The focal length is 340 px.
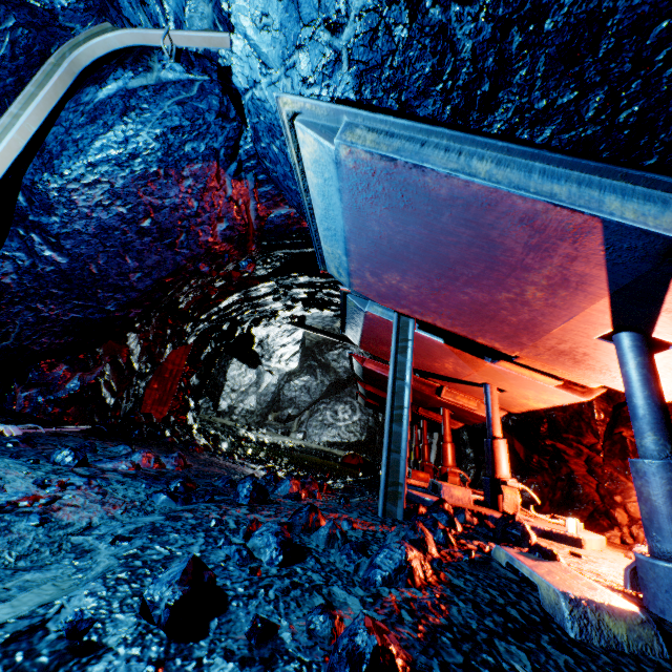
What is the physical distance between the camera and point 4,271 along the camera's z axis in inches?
134

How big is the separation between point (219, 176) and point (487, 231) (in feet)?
9.80

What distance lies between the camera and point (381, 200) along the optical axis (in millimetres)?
1844

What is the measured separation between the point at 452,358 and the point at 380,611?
3.28m

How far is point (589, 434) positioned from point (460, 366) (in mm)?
3354

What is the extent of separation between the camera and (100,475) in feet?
8.20

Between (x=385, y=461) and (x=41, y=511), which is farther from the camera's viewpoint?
(x=385, y=461)

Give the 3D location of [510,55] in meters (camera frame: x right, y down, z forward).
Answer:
(0.66, -1.06, 1.27)

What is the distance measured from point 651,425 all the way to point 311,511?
1923 mm

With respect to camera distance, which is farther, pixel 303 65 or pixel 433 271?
pixel 433 271

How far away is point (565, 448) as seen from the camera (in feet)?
21.3

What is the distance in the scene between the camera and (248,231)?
4.18 metres

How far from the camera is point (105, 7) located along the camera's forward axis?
9.61ft

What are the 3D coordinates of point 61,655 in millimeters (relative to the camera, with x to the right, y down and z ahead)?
(-689, 802, 843)

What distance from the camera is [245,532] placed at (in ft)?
5.59

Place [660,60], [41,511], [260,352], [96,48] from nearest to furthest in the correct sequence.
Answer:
1. [660,60]
2. [41,511]
3. [96,48]
4. [260,352]

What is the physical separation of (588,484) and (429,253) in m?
6.18

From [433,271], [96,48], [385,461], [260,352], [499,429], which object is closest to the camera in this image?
[433,271]

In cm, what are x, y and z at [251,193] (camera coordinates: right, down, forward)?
(-98, -164, 388)

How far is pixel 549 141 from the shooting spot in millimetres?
1450

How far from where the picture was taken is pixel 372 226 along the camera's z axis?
2.10 m

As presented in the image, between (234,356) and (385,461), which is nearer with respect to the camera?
(385,461)

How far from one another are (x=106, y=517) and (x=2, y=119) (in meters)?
3.26
